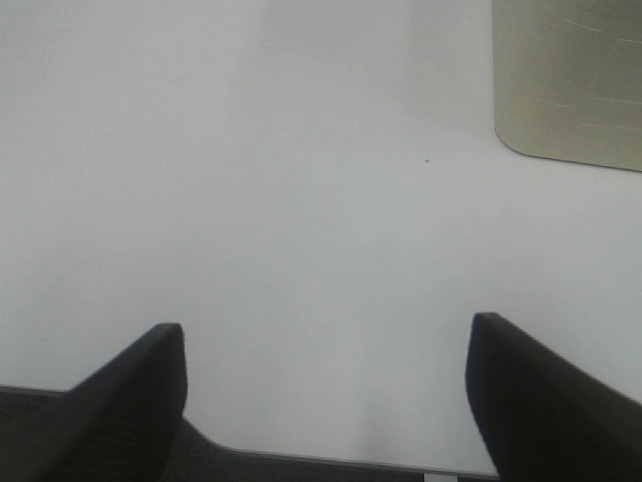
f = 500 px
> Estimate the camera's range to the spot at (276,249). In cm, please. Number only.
38.9
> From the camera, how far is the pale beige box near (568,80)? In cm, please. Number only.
36.9
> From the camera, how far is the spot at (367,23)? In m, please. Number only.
0.546
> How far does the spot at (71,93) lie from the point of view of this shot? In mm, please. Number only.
473
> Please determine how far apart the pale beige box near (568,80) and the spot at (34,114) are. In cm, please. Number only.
44.7
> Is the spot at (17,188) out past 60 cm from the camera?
no
